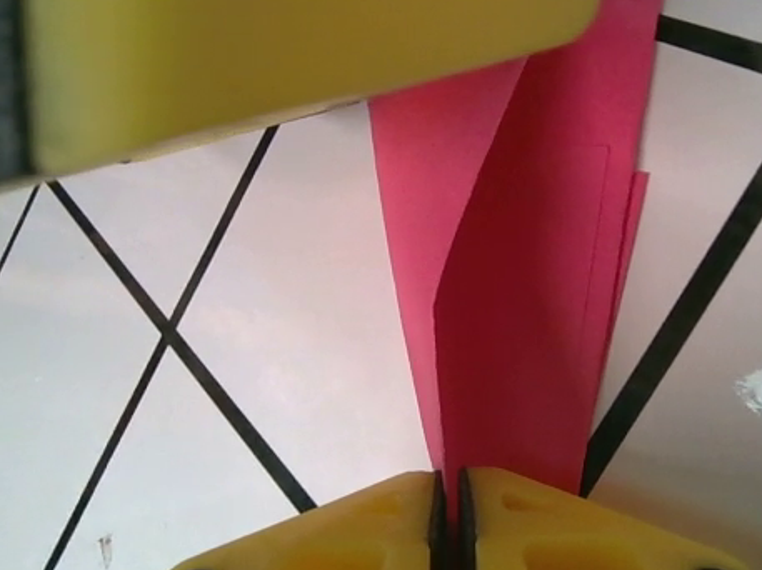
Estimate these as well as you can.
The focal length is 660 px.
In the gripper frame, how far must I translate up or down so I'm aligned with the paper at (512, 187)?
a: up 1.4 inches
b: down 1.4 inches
a: up 1.4 inches
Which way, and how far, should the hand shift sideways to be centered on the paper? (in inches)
right 0.4 inches
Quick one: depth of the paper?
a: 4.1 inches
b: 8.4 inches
a: 4.1 inches
